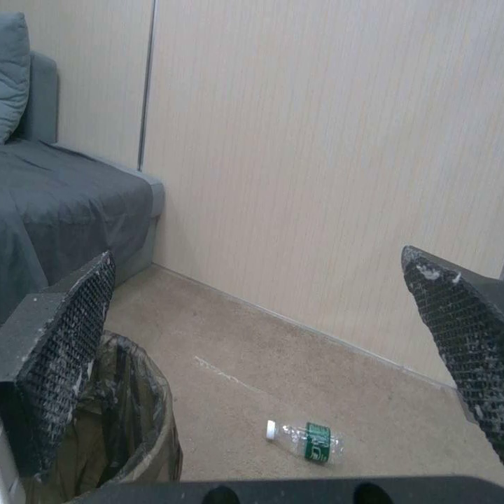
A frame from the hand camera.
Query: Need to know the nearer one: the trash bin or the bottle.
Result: the trash bin
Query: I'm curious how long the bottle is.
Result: 19.6 cm
